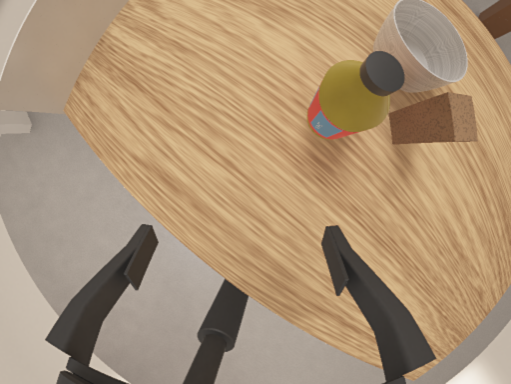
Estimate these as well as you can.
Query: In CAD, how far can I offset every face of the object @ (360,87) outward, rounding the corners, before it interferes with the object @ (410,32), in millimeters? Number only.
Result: 90
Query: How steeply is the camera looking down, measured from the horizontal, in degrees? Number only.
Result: 77
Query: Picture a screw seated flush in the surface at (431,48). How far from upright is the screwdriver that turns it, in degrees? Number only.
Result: 83
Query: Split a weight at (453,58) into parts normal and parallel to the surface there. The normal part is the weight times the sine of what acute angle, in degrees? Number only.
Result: 2
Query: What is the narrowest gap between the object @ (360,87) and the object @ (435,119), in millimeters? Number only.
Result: 72
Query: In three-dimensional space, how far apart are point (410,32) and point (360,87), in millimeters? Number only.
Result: 306
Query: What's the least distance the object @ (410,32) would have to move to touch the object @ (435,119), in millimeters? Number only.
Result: 31
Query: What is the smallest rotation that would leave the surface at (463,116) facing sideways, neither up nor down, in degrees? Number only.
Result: 90
